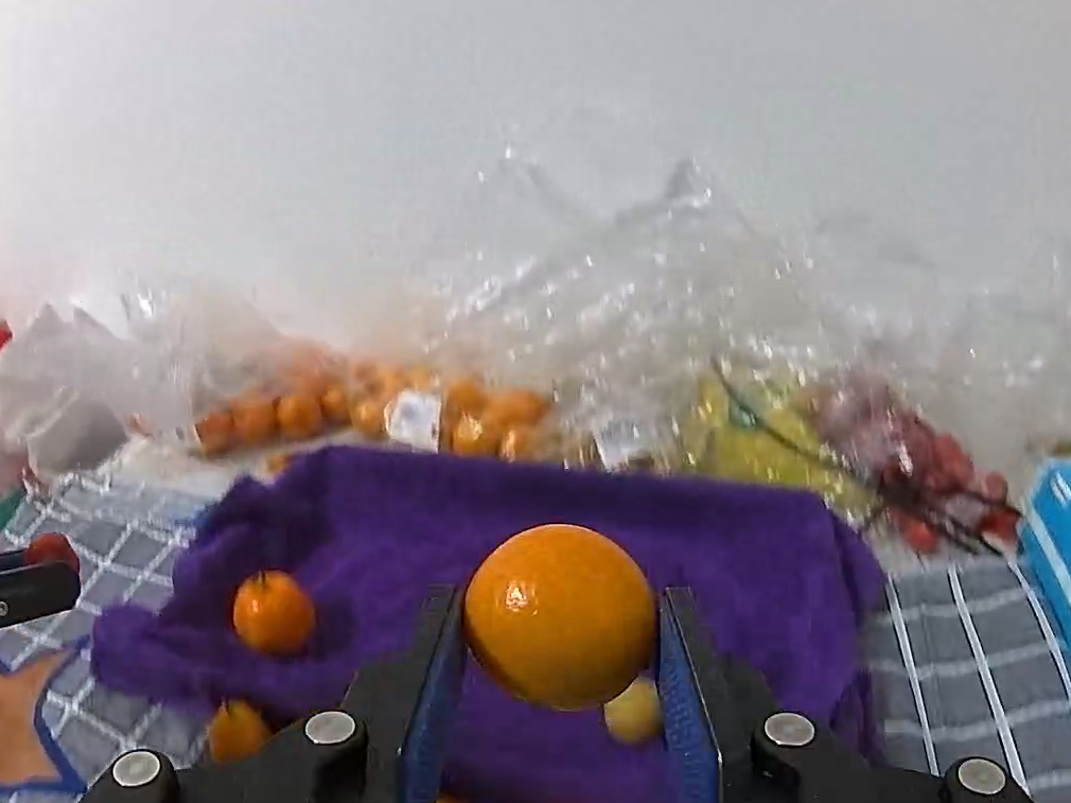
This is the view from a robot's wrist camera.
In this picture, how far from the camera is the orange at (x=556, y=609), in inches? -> 4.1 in.
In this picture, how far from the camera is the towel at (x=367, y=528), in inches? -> 15.9 in.
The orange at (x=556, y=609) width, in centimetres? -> 3.3 cm.
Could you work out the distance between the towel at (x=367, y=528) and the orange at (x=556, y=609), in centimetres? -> 32.4 cm.
